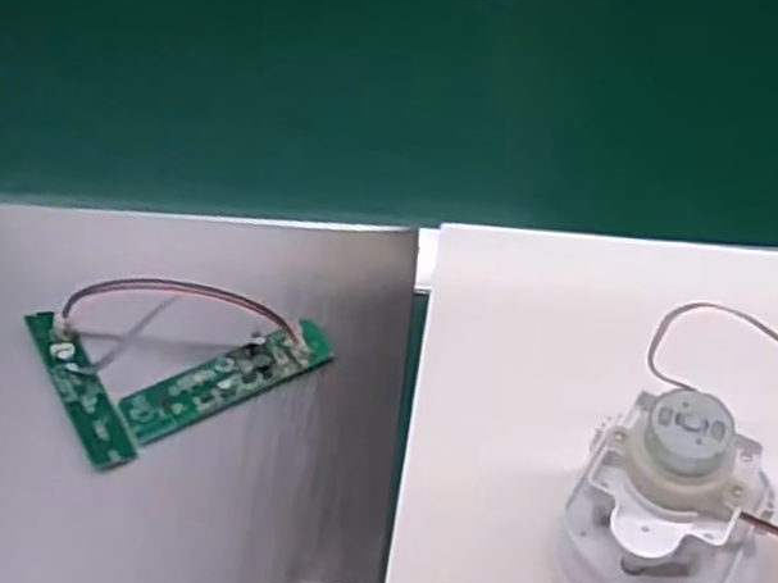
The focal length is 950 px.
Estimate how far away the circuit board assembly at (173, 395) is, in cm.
38.0
